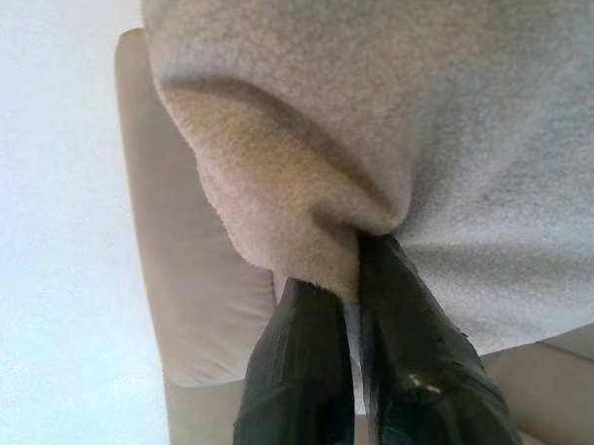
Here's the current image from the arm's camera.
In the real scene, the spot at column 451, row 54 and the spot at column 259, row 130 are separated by 3.2 centimeters, point to point.
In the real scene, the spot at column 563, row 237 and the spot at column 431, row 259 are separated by 3.1 centimeters, point to point.
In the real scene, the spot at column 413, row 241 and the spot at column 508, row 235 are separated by 2.3 centimeters, point to point.
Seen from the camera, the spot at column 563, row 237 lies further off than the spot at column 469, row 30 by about 3.5 centimeters.
